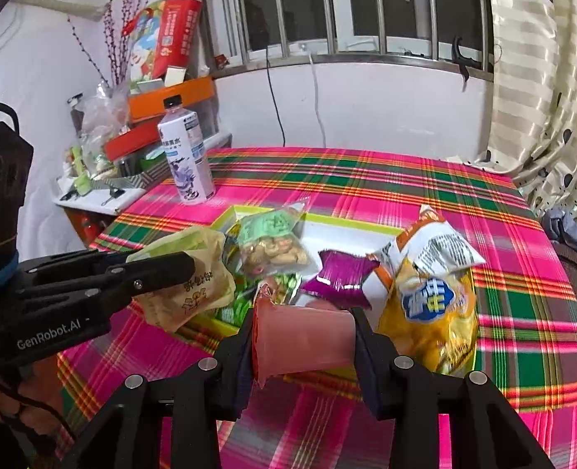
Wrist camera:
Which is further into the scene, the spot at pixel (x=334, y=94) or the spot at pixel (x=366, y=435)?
The spot at pixel (x=334, y=94) sits farther back.
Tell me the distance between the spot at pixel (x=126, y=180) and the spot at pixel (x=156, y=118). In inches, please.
That's roughly 7.3 inches.
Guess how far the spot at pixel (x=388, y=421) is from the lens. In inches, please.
Maybe 5.3 inches.
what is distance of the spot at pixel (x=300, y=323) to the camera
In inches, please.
Roughly 3.9 inches.
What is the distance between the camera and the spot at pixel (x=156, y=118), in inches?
Its depth is about 22.6 inches.
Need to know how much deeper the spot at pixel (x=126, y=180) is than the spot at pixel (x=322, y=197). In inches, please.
That's about 6.5 inches.
